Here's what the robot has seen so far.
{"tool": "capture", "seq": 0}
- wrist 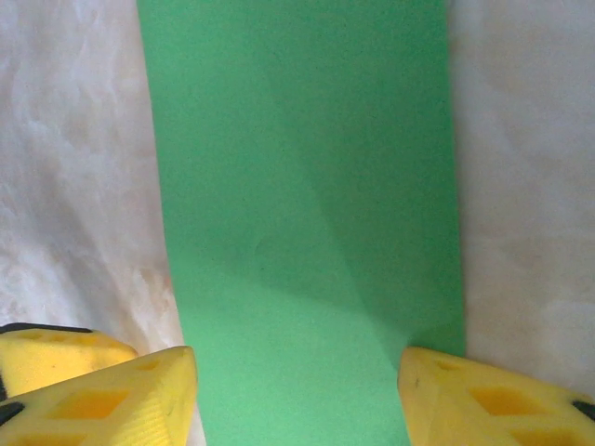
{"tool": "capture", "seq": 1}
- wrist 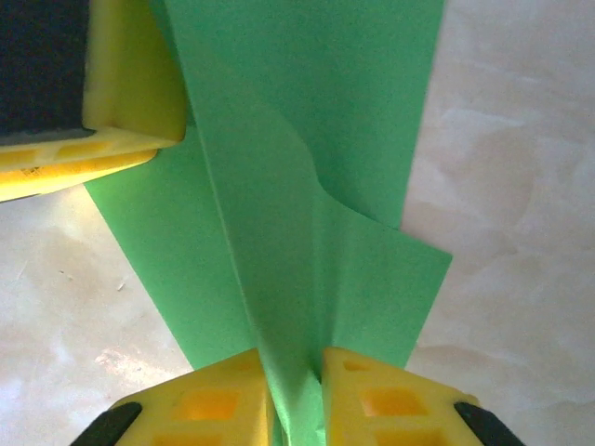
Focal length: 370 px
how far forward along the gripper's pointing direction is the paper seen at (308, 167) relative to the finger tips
about 3.1 cm
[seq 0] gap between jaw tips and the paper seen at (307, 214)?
about 3.9 cm
